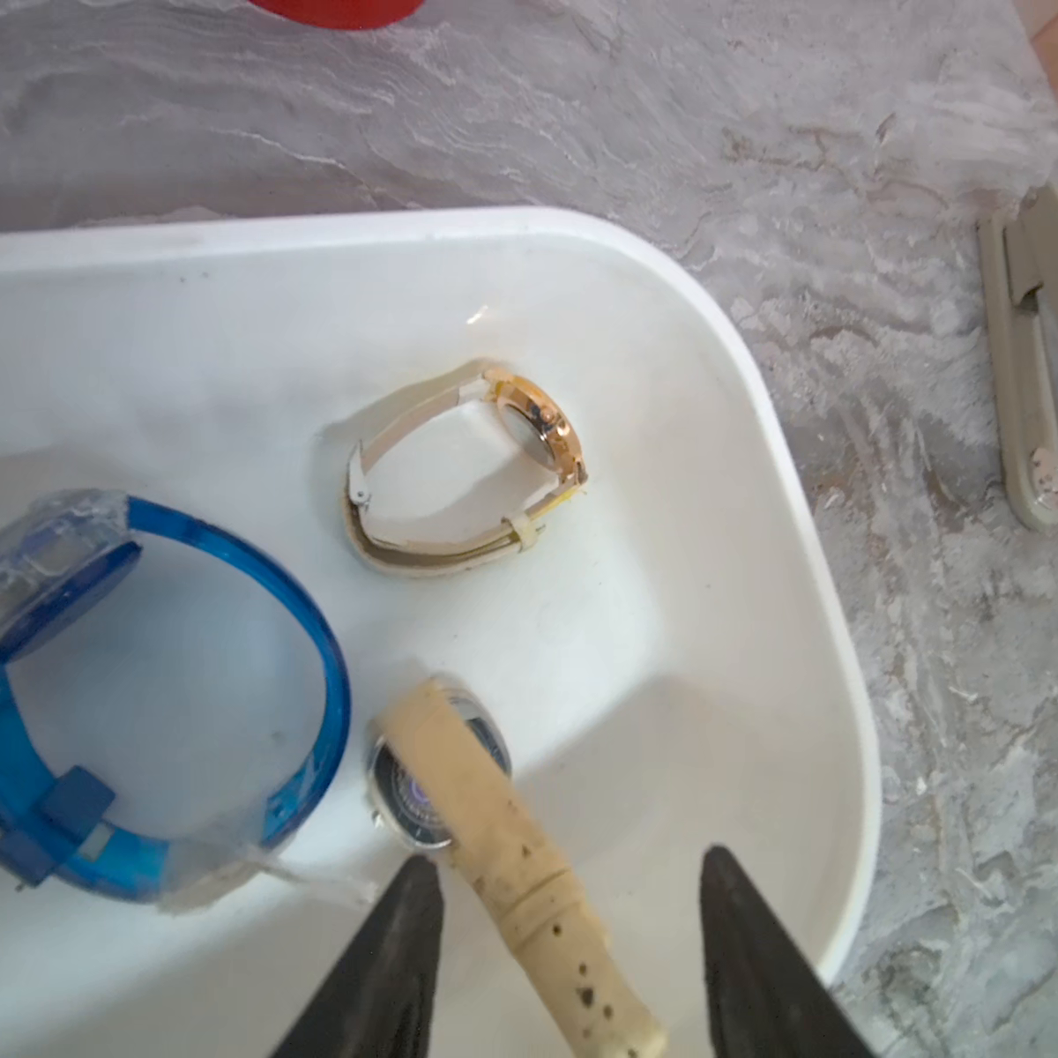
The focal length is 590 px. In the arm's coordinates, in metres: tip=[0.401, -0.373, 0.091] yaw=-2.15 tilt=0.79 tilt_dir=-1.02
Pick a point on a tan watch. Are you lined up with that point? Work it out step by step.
Tan watch: pixel (471, 797)
Where the gripper would land if lowered straight down: (520, 840)
Offset right in the image ≈ -0.007 m
Offset up in the image ≈ 0.006 m
Image right, in the arm's axes = (cos(yaw), sin(yaw)) = (cos(-2.15), sin(-2.15)) = (-0.547, -0.837)
Image up, in the arm's axes = (-sin(yaw), cos(yaw)) = (0.837, -0.547)
Move = offset right * image right + offset up * image up = -0.007 * (-0.547, -0.837) + 0.006 * (0.837, -0.547) = (0.009, 0.003) m
New position = tip + move = (0.401, -0.373) + (0.009, 0.003) = (0.410, -0.370) m
Distance to move = sqrt(0.009^2 + 0.003^2) = 0.009 m
Lined up (within 0.02 m)? 0.009 < 0.02, so yes
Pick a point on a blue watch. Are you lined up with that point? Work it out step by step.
Blue watch: pixel (12, 587)
Where the gripper would land if lowered straight down: (520, 840)
Offset right in the image ≈ -0.090 m
Offset up in the image ≈ 0.044 m
Image right, in the arm's axes = (cos(yaw), sin(yaw)) = (cos(-2.15), sin(-2.15)) = (-0.547, -0.837)
Image up, in the arm's axes = (-sin(yaw), cos(yaw)) = (0.837, -0.547)
Move = offset right * image right + offset up * image up = -0.090 * (-0.547, -0.837) + 0.044 * (0.837, -0.547) = (0.086, 0.051) m
New position = tip + move = (0.401, -0.373) + (0.086, 0.051) = (0.487, -0.322) m
Distance to move = sqrt(0.086^2 + 0.051^2) = 0.100 m
Lined up (within 0.02 m)? 0.100 >= 0.02, so no
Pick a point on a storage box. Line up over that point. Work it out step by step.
Storage box: pixel (702, 594)
Where the gripper would land if lowered straight down: (520, 840)
Offset right in the image ≈ 0.055 m
Offset up in the image ≈ 0.051 m
Image right, in the arm's axes = (cos(yaw), sin(yaw)) = (cos(-2.15), sin(-2.15)) = (-0.547, -0.837)
Image up, in the arm's axes = (-sin(yaw), cos(yaw)) = (0.837, -0.547)
Move = offset right * image right + offset up * image up = 0.055 * (-0.547, -0.837) + 0.051 * (0.837, -0.547) = (0.013, -0.074) m
New position = tip + move = (0.401, -0.373) + (0.013, -0.074) = (0.414, -0.447) m
Distance to move = sqrt(0.013^2 + (-0.074)^2) = 0.075 m
Lined up before moving (within 0.02 m)? 0.075 >= 0.02, so no
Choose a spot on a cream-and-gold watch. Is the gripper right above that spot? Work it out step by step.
Cream-and-gold watch: pixel (544, 439)
Where the gripper would land if lowered straight down: (520, 840)
Offset right in the image ≈ 0.012 m
Offset up in the image ≈ 0.089 m
Image right, in the arm's axes = (cos(yaw), sin(yaw)) = (cos(-2.15), sin(-2.15)) = (-0.547, -0.837)
Image up, in the arm's axes = (-sin(yaw), cos(yaw)) = (0.837, -0.547)
Move = offset right * image right + offset up * image up = 0.012 * (-0.547, -0.837) + 0.089 * (0.837, -0.547) = (0.068, -0.059) m
New position = tip + move = (0.401, -0.373) + (0.068, -0.059) = (0.469, -0.432) m
Distance to move = sqrt(0.068^2 + (-0.059)^2) = 0.090 m
Lined up (within 0.02 m)? 0.090 >= 0.02, so no
